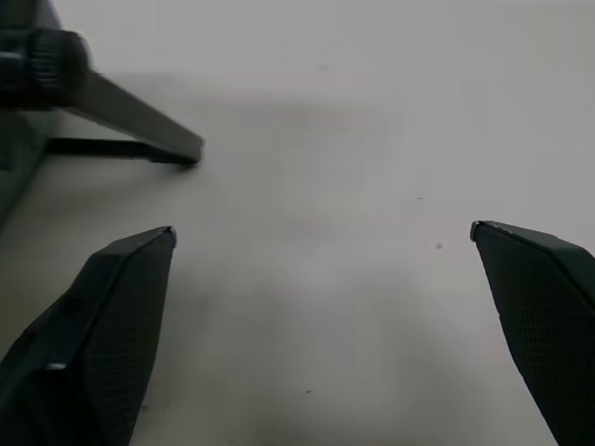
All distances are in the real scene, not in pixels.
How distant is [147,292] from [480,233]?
0.234 ft

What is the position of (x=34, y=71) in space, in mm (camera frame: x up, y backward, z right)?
(27, -77, -47)

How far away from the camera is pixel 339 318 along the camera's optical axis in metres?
0.13

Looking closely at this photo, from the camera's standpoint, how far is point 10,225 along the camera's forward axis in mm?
131

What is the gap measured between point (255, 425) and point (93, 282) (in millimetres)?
63

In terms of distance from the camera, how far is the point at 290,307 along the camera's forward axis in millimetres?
129

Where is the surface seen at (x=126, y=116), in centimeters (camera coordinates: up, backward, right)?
(2.6, -10.9, -4.2)

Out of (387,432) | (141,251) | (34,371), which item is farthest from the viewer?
(387,432)

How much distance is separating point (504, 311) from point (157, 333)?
0.07 m

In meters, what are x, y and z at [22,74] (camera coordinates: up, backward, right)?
(0.027, -0.078, -0.050)

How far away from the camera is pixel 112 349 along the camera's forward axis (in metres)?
0.07

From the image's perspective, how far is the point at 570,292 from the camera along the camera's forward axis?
73 millimetres

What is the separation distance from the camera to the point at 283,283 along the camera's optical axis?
133mm

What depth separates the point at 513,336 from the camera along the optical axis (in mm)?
89

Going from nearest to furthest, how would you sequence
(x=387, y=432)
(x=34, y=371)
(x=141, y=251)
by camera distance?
1. (x=34, y=371)
2. (x=141, y=251)
3. (x=387, y=432)

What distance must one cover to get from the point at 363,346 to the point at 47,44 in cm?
10.2

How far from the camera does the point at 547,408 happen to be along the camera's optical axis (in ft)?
0.26

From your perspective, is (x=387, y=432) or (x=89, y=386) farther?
(x=387, y=432)

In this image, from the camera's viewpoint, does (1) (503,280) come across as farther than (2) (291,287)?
No

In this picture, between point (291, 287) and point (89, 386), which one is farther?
point (291, 287)

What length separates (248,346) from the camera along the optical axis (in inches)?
4.79

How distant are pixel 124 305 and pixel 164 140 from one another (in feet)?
0.22

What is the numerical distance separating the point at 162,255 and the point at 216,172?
76 millimetres
